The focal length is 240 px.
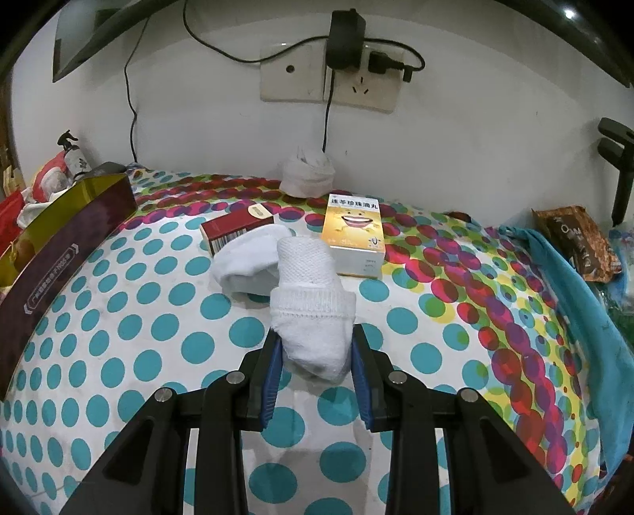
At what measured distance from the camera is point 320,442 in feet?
0.351

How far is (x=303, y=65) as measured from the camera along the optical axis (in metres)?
0.213

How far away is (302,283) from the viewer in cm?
11.5

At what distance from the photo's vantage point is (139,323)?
0.490ft

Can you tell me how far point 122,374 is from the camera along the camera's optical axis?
11.7cm

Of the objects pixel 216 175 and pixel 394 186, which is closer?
pixel 394 186

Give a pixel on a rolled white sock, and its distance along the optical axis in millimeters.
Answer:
[313, 317], 107 millimeters

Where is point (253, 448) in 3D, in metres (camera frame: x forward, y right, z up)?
(0.101, -0.033, -0.096)

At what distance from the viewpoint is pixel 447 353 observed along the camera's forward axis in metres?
0.148

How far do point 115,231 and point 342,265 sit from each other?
0.282 metres

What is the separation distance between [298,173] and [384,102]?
135mm

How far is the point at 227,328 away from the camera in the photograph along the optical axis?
15.7 centimetres

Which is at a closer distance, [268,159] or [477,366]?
[477,366]

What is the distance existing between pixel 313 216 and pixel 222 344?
0.167 meters

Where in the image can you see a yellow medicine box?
(355, 234)

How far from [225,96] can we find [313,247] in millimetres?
296

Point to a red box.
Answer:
(238,230)

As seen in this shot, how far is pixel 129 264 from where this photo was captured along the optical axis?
0.193m

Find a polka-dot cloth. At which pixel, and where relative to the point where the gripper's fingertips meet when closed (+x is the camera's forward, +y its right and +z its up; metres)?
(131, 329), offset (0.015, -0.144, -0.010)

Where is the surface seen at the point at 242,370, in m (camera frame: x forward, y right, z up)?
(0.085, -0.028, -0.039)

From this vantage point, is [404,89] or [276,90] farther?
[276,90]
